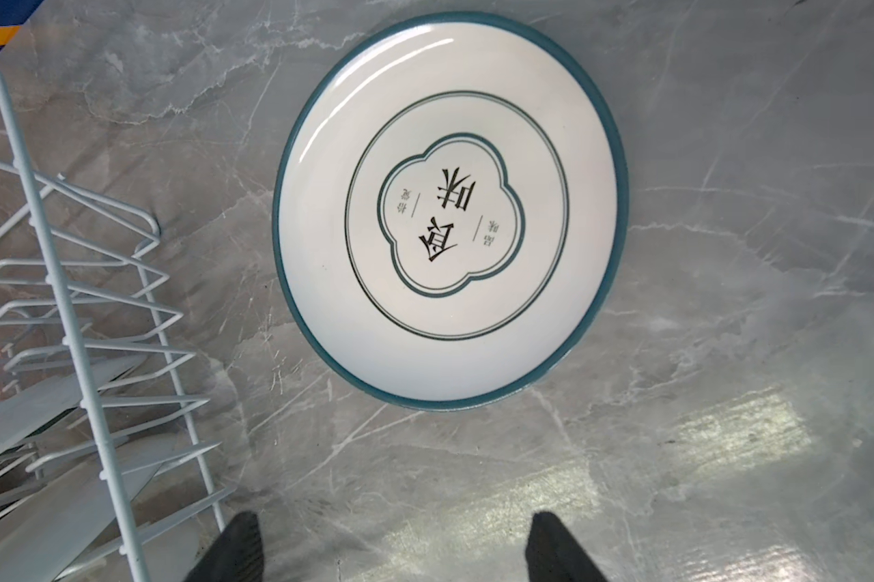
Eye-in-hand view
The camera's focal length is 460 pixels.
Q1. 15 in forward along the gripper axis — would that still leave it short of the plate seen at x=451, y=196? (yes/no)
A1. no

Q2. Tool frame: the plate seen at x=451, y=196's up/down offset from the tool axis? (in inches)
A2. up 0.6 in

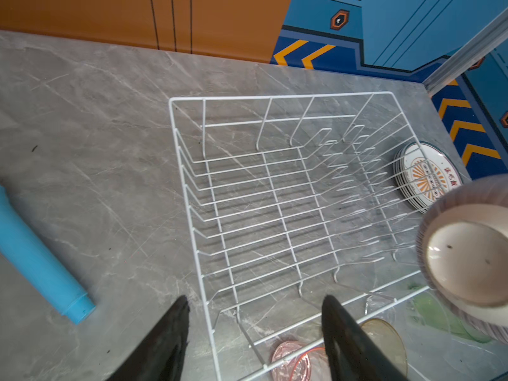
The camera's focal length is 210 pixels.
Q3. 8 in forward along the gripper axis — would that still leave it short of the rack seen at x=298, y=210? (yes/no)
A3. yes

